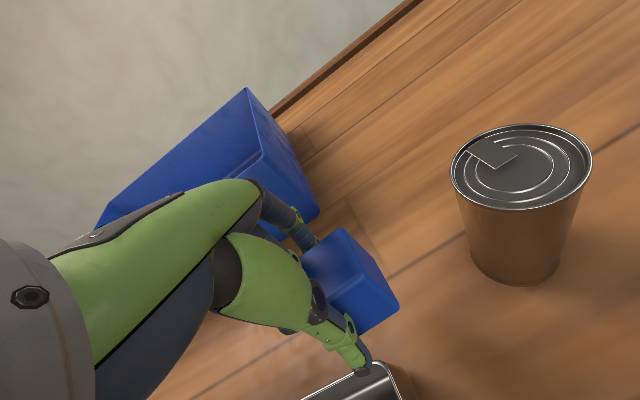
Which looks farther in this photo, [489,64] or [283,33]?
[283,33]

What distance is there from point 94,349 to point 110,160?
3692mm

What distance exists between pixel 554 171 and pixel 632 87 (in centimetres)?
23.5

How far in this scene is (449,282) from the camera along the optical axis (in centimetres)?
22.6

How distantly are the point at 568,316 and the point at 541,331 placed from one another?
21 millimetres

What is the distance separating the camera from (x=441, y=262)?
23.9 centimetres

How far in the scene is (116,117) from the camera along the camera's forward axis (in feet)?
8.473

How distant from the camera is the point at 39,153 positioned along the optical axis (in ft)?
8.460

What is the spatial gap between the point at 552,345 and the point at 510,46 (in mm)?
389

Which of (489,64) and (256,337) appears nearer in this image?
(256,337)

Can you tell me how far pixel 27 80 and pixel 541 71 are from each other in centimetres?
361.3

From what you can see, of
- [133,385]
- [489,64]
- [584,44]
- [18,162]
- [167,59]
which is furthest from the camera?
[18,162]

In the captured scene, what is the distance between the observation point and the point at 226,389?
28.4 centimetres

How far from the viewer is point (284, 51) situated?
266.2 centimetres

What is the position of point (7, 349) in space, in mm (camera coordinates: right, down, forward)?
(-40, 19, 32)

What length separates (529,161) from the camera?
0.135 meters

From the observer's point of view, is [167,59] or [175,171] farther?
[167,59]

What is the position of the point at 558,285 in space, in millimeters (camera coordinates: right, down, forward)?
(182, 65, 186)

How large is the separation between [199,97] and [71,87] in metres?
1.105

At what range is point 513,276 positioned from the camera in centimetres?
18.6

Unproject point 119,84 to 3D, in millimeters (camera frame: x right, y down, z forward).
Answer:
(-1989, -1146, 2421)

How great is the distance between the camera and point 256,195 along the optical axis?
114 mm

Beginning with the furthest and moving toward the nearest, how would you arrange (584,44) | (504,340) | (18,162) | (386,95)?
(18,162) > (386,95) > (584,44) > (504,340)
